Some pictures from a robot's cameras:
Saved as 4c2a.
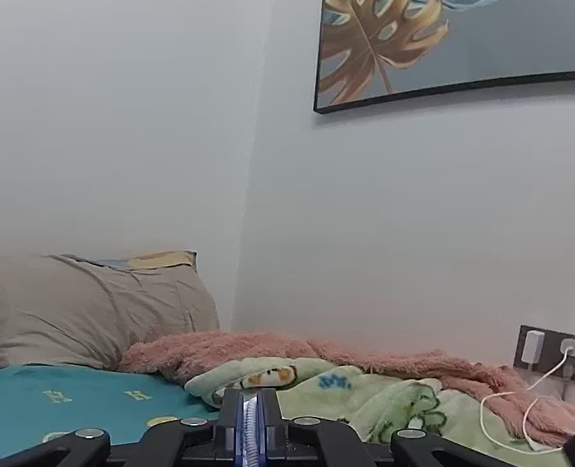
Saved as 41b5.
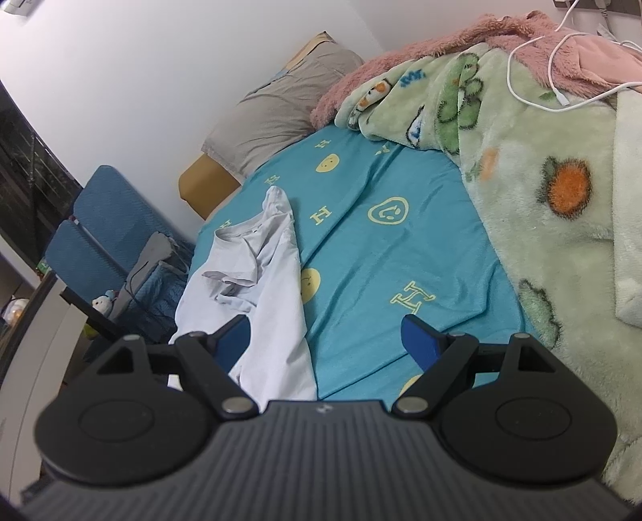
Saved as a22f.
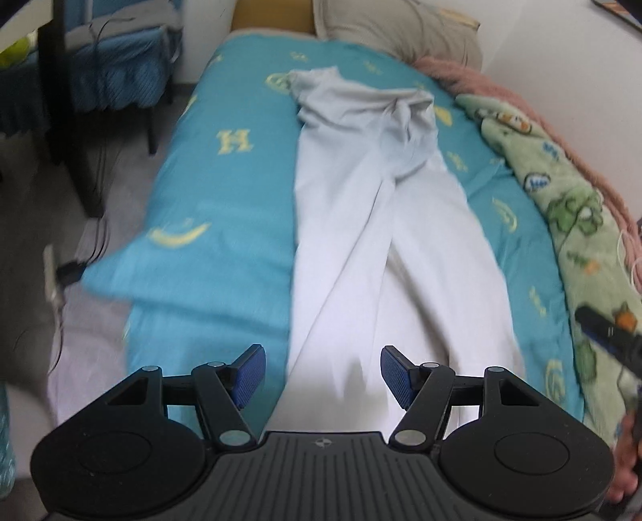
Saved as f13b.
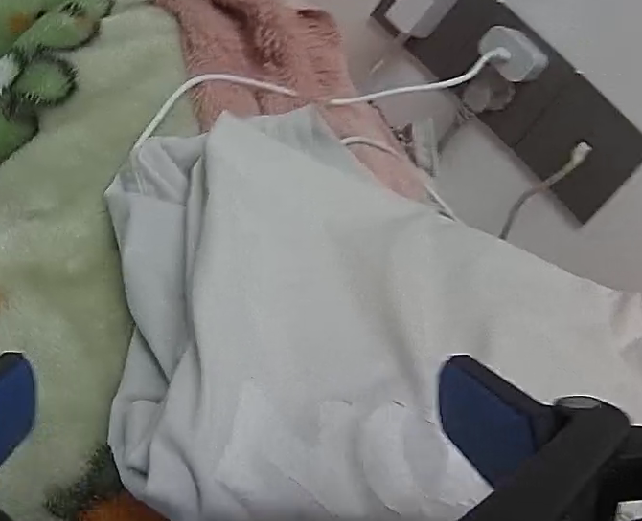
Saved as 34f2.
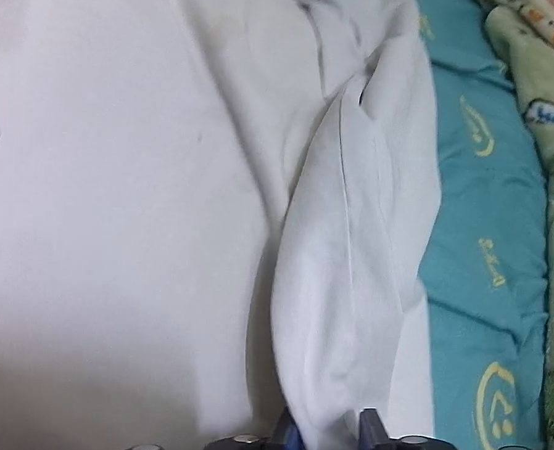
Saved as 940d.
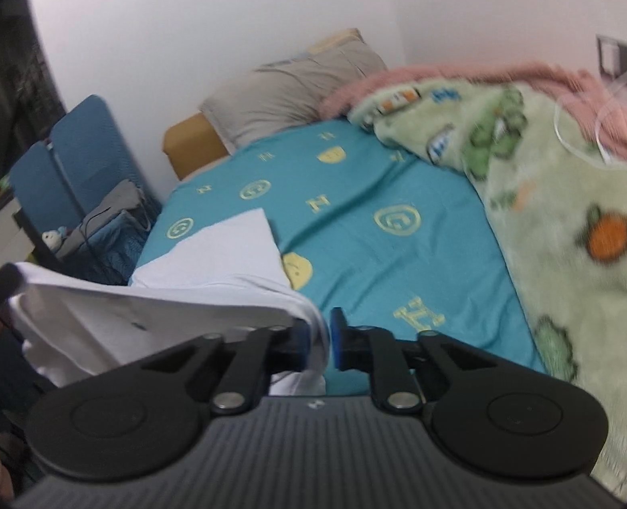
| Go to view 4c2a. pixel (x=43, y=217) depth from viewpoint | 1.174 metres. |
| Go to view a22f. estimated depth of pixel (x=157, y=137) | 0.833 metres. |
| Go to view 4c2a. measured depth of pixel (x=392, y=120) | 1.203 metres. |
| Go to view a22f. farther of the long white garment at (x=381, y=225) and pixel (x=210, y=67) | Pixel (x=210, y=67). |
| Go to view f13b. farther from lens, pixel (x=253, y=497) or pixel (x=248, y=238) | Pixel (x=248, y=238). |
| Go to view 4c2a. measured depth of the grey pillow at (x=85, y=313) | 1.036 metres. |
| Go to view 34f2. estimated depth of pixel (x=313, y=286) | 0.166 metres. |
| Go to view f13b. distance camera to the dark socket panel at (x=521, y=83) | 0.524 metres. |
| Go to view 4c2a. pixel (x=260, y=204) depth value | 1.570 metres. |
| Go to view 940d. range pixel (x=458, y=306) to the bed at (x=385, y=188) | 0.297 metres. |
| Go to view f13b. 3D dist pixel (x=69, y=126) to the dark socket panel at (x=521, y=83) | 0.345 metres. |
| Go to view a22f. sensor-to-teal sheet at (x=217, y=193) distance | 0.296 metres. |
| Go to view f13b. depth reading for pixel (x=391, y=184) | 0.406 metres. |
